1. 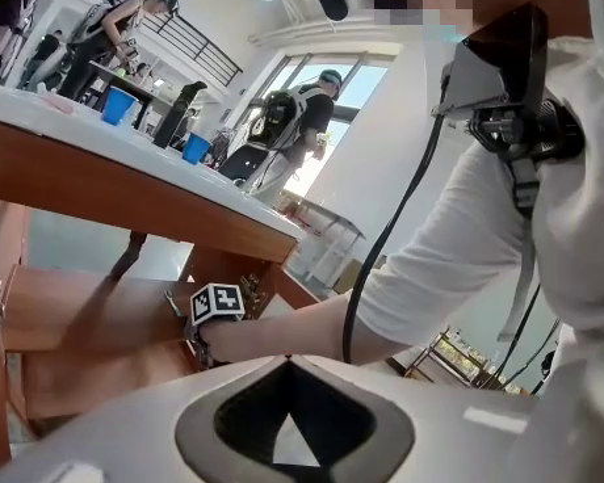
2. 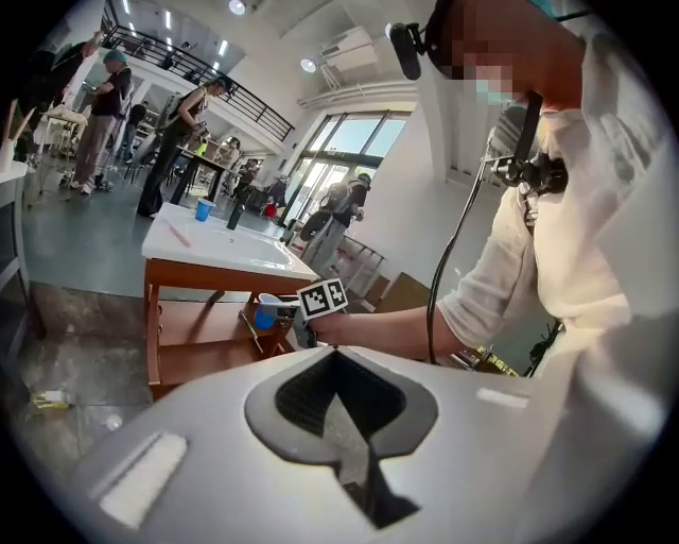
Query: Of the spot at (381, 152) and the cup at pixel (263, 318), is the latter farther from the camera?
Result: no
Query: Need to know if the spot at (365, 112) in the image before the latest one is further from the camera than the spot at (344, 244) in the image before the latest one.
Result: yes
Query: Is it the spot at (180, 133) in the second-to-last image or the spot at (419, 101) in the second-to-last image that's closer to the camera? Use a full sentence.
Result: Depth-wise, of the spot at (180, 133) in the second-to-last image and the spot at (419, 101) in the second-to-last image, the nearer is the spot at (419, 101) in the second-to-last image.
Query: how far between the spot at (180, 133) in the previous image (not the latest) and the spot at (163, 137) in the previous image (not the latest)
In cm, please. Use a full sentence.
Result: The distance from the spot at (180, 133) in the previous image (not the latest) to the spot at (163, 137) in the previous image (not the latest) is 554 centimetres.
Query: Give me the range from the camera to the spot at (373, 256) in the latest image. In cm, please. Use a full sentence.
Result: The camera's distance to the spot at (373, 256) in the latest image comes out to 236 centimetres.
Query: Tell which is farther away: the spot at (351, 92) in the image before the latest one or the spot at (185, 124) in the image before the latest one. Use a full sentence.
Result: Between the spot at (185, 124) in the image before the latest one and the spot at (351, 92) in the image before the latest one, the one that lies farther from the camera is the spot at (185, 124) in the image before the latest one.
